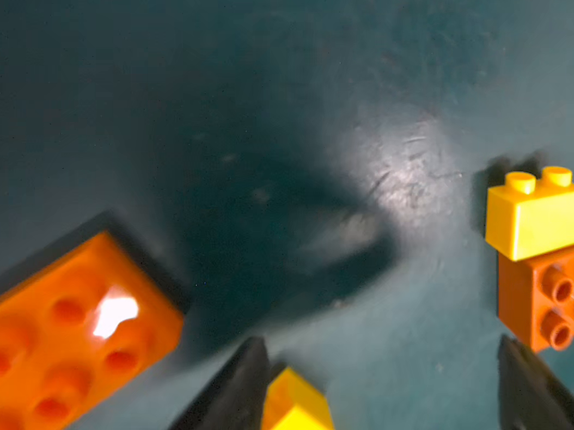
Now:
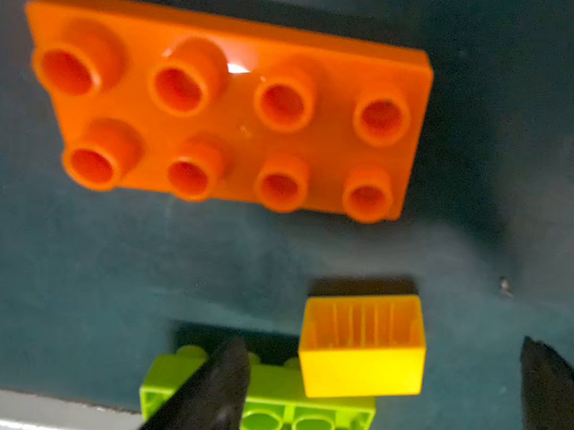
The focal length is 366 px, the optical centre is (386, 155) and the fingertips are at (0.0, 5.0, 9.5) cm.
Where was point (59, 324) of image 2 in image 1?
out of view
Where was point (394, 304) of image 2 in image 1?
[273, 392]
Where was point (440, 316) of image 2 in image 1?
[327, 365]
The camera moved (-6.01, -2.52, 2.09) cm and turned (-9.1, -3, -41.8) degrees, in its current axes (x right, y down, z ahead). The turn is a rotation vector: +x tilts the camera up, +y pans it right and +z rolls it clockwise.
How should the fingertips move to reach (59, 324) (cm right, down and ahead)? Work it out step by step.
Match in image 1: out of view, so can't triangulate
Depth ≈ 10.3 cm
Right of the camera ≈ -9.3 cm
Down from the camera ≈ 4.5 cm
From the fingertips = (right, down, depth) − fingertips = (-9.3, 4.5, 10.3) − (0.0, 5.0, 9.5) = (-9.3, -0.5, 0.8) cm
Between the fingers? no
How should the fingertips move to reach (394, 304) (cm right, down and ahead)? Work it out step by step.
Match in image 1: (273, 392)
Lens distortion: small
With the camera's turn undone = (273, 392) rotated by (9.1, 3, 41.8) degrees = (200, 203)
Parallax in x = 200 − 394 = -194 px
Pixels from centre = 200 − 386 = -186 px
Depth = (focal length × move right − pixels from centre × move ahead) / parallax = (366 × (-6.01) − (-186) × 2.09) / (-194) = (-2199.66 − (-388.74)) / (-194) = -1810.92 / (-194) = 9.3 cm
Right of the camera ≈ 0.2 cm
Down from the camera ≈ 3.6 cm
From the fingertips = (right, down, depth) − fingertips = (0.2, 3.6, 9.3) − (0.0, 5.0, 9.5) = (0.2, -1.4, -0.2) cm
Between the fingers? maybe
